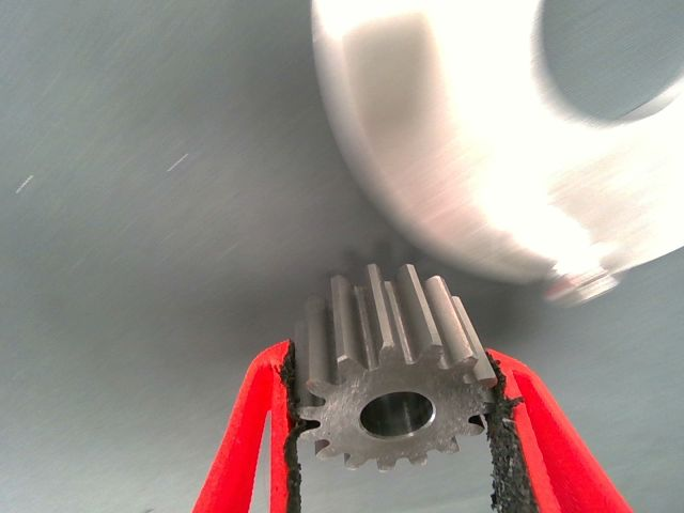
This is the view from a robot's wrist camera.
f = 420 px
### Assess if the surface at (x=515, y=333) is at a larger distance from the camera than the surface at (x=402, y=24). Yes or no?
yes

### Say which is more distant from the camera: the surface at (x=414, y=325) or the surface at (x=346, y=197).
the surface at (x=346, y=197)

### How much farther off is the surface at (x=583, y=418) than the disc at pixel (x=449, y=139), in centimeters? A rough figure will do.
7 cm

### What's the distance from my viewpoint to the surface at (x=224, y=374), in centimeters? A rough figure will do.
13 cm

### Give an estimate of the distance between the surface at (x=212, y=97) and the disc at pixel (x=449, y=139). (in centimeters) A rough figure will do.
6 cm

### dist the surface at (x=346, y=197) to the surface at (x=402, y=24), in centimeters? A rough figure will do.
4 cm

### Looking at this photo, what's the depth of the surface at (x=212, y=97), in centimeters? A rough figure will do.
9 cm

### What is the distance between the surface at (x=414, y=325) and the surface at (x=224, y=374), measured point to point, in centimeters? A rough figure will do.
8 cm

